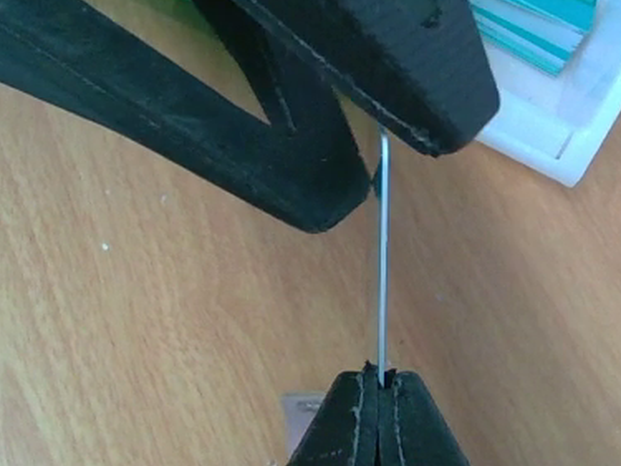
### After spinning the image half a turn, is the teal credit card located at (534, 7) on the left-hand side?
Yes.

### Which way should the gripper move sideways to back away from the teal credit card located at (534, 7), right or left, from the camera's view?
Left.

